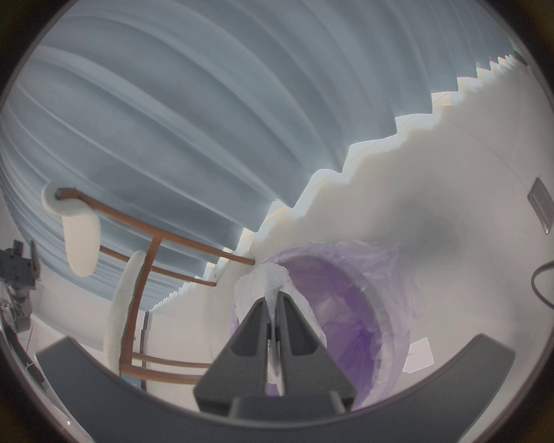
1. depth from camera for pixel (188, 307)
Maybe 93.4 cm.
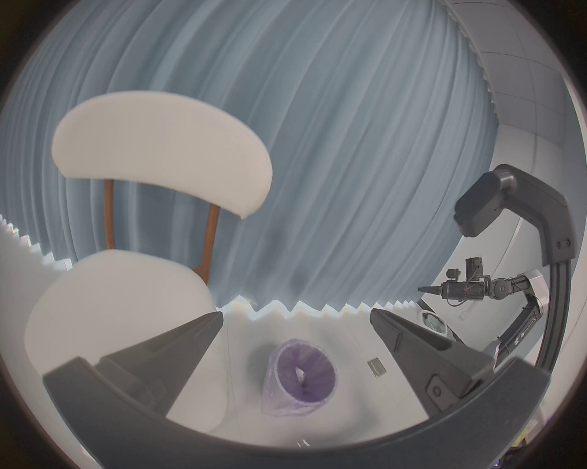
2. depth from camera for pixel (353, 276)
Maybe 98.4 cm.
